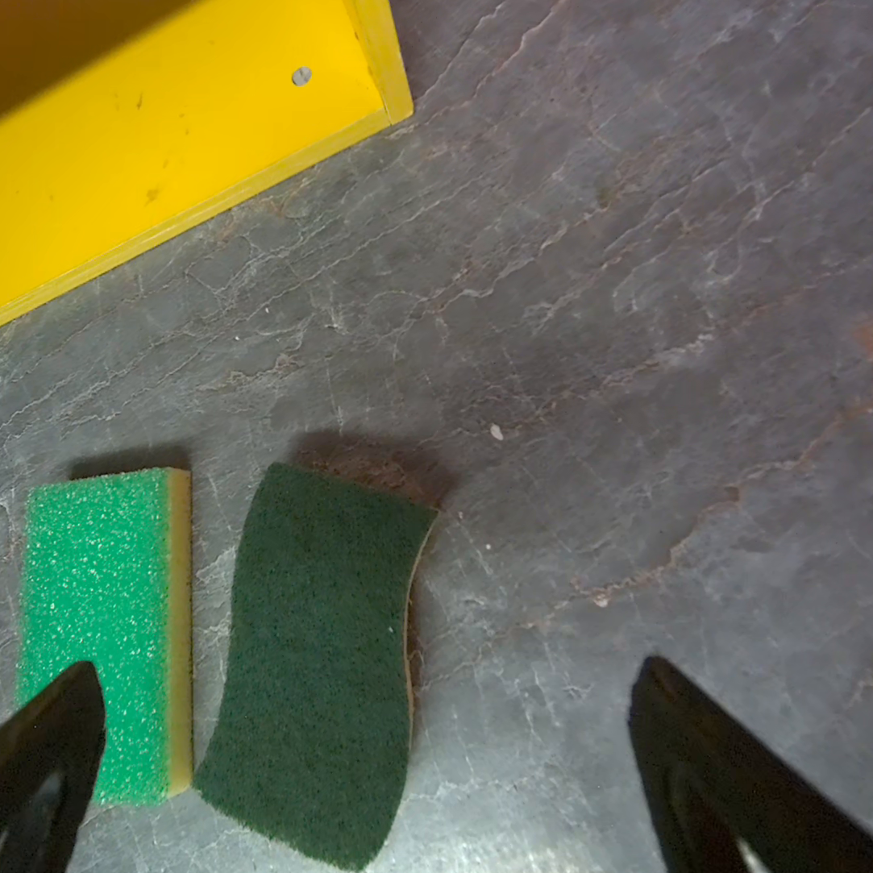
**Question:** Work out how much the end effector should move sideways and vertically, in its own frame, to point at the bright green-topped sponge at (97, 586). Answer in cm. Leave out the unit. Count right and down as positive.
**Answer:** (-10.2, 7.8)

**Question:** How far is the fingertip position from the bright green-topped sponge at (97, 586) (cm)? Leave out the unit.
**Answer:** 16.4

